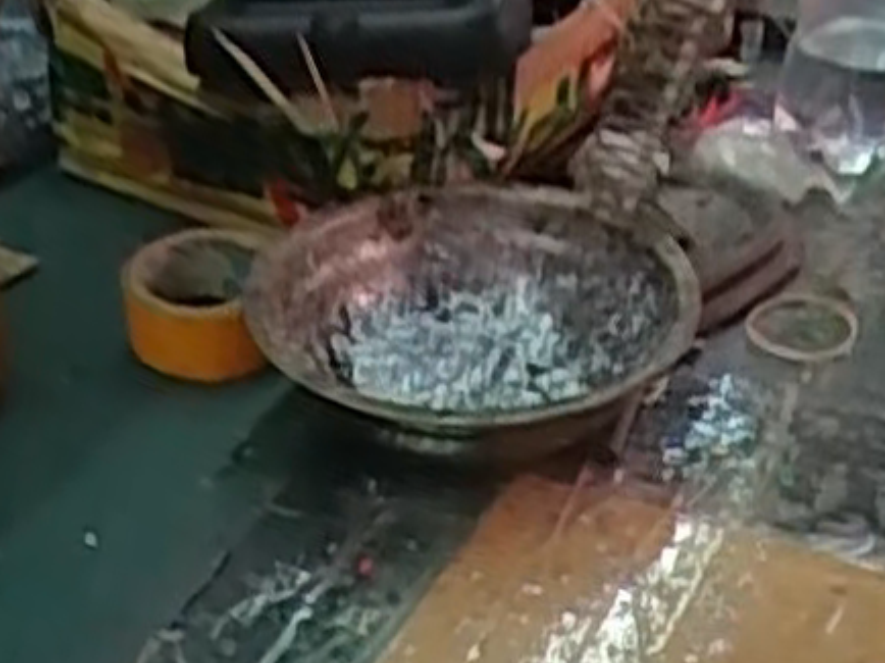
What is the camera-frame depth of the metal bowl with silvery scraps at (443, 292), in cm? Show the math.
Edge pixels: (255, 339), (695, 277)
Physical size parallel to the image plane ≈ 13.1 cm
Apparent size = sqrt((695 - 255)^2 + (339 - 277)^2) = 444 px
Focal length ≈ 1580 px
Depth = focal length * physical size / apparent size = 1580 * 13.1 / 444 = 46.6 cm
